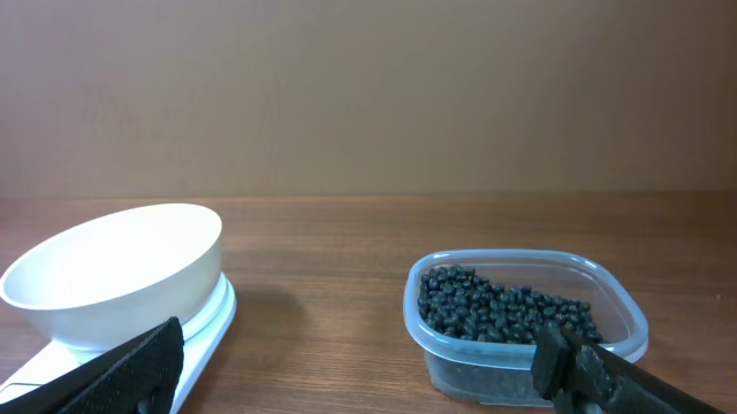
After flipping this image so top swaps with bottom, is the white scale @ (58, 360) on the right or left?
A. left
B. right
A. left
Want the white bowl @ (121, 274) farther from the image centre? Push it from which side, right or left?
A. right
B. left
A. right
